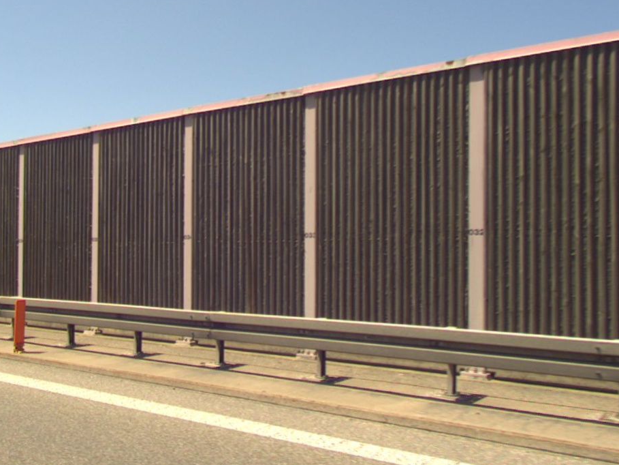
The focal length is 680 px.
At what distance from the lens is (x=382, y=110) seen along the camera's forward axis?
8.22m

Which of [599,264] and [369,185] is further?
[369,185]

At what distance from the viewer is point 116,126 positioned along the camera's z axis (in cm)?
1030

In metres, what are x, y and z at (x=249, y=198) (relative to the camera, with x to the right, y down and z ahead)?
(-0.81, -0.43, 9.07)

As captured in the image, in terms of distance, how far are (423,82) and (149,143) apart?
421 centimetres

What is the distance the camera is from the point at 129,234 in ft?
33.5

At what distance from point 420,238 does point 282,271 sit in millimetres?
1878

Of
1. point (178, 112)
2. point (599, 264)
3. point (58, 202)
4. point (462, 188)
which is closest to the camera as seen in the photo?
point (599, 264)

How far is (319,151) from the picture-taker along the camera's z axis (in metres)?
8.61

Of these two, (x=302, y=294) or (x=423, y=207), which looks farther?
(x=302, y=294)

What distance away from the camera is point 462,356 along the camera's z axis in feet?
20.0

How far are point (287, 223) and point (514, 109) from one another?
2.91 metres

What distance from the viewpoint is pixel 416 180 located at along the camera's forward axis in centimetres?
799

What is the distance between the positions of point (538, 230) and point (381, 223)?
1641 millimetres

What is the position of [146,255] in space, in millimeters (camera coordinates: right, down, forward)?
(-2459, 331, 10015)

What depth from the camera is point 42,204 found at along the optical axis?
37.1 feet

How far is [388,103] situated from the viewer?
8.15 metres

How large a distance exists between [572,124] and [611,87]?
44cm

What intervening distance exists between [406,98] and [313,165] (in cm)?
137

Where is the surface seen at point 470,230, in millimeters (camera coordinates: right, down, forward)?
(1655, -13, 7651)

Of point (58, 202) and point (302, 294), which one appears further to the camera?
point (58, 202)

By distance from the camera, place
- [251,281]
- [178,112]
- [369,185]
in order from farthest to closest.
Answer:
[178,112] → [251,281] → [369,185]

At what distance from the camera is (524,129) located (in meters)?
7.45
